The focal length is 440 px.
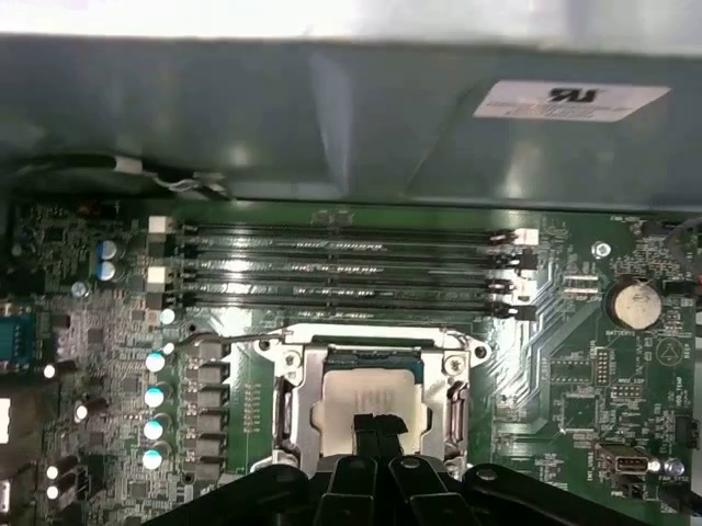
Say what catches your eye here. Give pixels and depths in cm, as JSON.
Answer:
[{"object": "silver cpu cover", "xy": [289, 397], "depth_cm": 18.5}, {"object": "coin battery", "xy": [634, 302], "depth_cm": 18.5}, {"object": "case wall", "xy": [330, 119], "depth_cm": 9.8}]

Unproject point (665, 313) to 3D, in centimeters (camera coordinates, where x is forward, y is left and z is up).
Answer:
(19.1, -14.1, -2.0)

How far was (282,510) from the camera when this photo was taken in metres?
0.10

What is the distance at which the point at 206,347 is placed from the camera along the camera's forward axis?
18.4cm

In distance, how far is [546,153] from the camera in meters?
0.12

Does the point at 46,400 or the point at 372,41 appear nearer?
the point at 372,41

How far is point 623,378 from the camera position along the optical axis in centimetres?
19.1

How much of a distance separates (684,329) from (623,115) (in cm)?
15.2

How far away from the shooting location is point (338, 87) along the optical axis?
8.1 cm

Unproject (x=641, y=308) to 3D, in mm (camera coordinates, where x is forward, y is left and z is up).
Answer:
(185, -125, -17)

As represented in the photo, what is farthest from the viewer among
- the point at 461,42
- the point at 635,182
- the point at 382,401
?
the point at 382,401

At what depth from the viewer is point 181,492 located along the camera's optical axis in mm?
189

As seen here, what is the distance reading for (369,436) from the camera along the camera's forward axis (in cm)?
14.4

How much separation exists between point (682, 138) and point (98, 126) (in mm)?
142

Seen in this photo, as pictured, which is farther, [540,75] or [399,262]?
[399,262]

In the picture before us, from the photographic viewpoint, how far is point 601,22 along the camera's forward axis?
63 mm

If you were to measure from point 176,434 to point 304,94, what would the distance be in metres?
0.16

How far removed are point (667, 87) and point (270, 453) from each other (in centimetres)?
18.3
